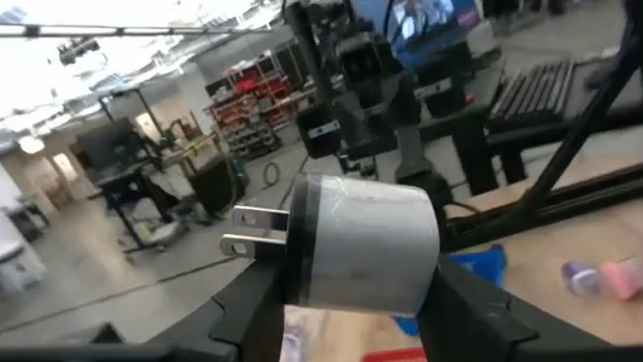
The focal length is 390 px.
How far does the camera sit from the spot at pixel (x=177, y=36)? About 4.85 m.
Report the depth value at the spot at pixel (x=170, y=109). About 5.08 m.
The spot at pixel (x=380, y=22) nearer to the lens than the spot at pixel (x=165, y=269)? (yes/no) Yes.
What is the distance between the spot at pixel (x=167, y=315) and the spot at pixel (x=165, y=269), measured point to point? About 0.91 m.
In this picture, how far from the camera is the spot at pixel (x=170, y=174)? About 4.75 m.
